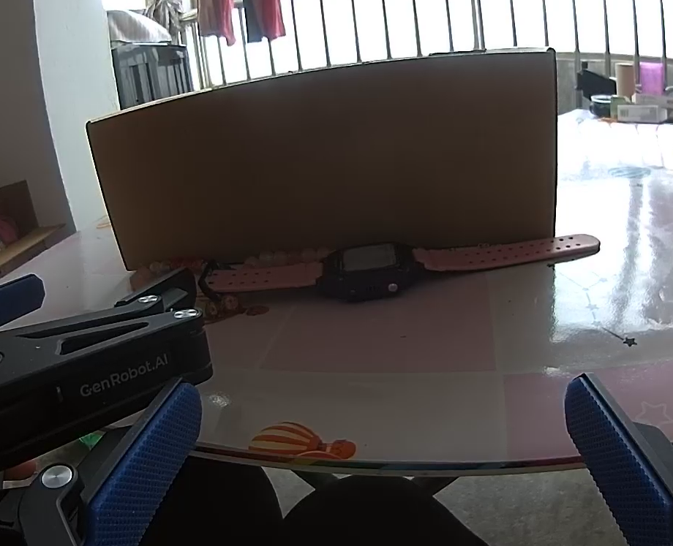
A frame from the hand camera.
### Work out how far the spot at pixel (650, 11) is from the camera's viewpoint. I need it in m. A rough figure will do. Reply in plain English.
The camera is separated from the spot at pixel (650, 11) by 1.4 m.

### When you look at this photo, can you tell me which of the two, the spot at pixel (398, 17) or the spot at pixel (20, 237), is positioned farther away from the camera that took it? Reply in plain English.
Comparing the spot at pixel (398, 17) with the spot at pixel (20, 237), the object at greater depth is the spot at pixel (398, 17).

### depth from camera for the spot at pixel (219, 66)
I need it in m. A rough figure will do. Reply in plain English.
The depth of the spot at pixel (219, 66) is 2.2 m.

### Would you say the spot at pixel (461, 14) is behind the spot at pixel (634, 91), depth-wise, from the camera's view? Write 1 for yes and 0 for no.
1

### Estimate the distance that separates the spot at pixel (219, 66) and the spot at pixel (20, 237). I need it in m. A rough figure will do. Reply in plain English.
The spot at pixel (219, 66) and the spot at pixel (20, 237) are 1.5 m apart.

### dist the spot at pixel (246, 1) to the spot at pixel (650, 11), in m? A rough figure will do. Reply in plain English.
Taking depth into account, the spot at pixel (246, 1) and the spot at pixel (650, 11) are 1.9 m apart.

